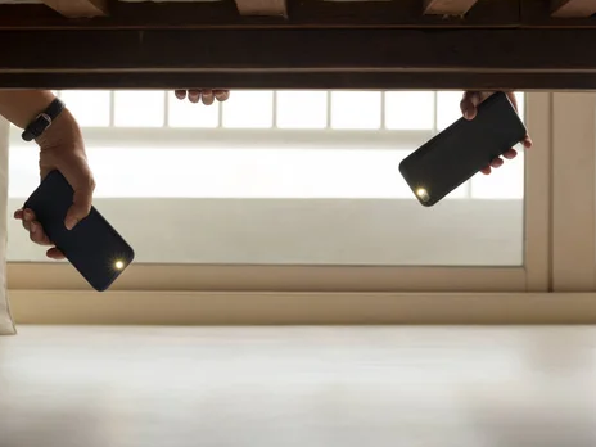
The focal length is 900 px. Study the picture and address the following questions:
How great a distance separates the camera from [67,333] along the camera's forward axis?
201 centimetres

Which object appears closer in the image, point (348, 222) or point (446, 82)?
point (446, 82)

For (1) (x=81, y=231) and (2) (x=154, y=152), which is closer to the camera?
(1) (x=81, y=231)

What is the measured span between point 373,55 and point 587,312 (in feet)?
5.50

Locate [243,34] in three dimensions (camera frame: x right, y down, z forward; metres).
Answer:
(-0.05, -0.17, 0.80)

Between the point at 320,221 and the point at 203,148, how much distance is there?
0.43 m

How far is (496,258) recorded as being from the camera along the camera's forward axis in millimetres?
2480

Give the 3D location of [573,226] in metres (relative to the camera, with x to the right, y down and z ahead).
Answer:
(0.72, 0.01, 2.34)

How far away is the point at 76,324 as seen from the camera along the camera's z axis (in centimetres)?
222

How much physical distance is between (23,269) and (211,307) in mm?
483

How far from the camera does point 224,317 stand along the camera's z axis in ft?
7.32

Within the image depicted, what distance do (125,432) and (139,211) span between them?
1681 mm

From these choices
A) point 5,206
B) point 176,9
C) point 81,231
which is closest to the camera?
point 176,9

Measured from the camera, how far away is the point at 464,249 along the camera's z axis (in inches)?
99.5

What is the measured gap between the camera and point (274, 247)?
251cm

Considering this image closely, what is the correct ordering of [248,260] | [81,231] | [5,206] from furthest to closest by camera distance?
[248,260], [5,206], [81,231]

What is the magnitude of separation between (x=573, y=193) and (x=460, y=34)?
1.67 metres

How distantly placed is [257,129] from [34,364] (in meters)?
1.28

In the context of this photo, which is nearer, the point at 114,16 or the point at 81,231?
the point at 114,16

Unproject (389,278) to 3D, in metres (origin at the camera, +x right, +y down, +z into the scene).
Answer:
(0.24, 0.14, 2.30)

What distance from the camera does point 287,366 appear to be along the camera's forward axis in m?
1.47

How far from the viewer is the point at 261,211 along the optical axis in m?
2.53

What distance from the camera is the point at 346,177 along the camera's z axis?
266cm
